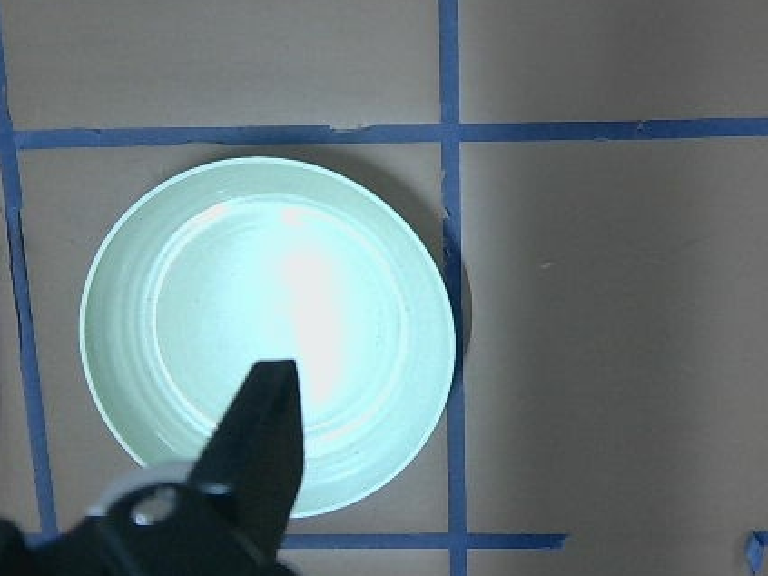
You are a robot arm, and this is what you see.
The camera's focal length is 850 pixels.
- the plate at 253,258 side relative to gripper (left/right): left
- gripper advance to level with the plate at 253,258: 0.286 m
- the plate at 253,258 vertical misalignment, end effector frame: 0.067 m down
